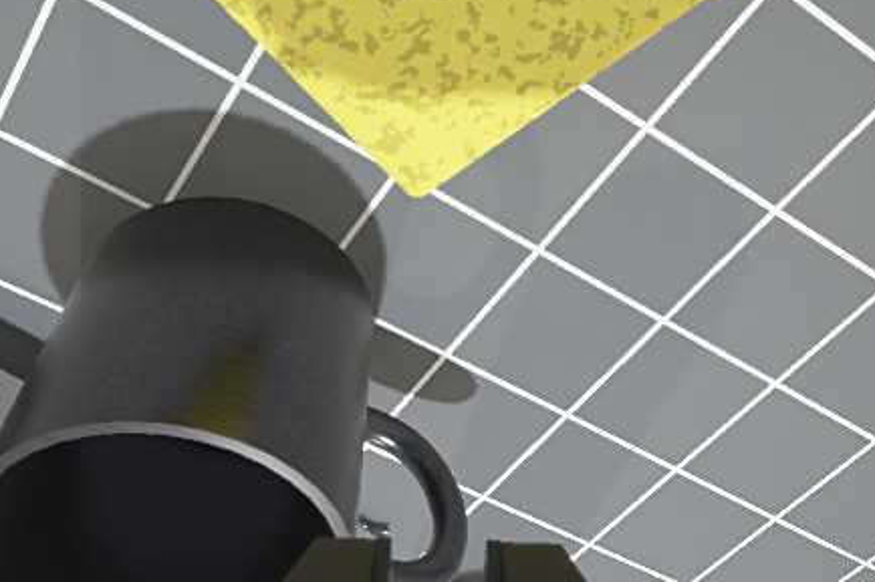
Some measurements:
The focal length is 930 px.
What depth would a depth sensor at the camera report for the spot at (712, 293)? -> 10.6 inches.
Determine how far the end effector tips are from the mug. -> 3.5 inches.
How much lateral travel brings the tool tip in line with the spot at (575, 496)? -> 1.7 inches to the right.
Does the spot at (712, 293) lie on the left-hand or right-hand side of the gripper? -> Right.
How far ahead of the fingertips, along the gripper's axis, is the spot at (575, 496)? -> 5.1 inches.
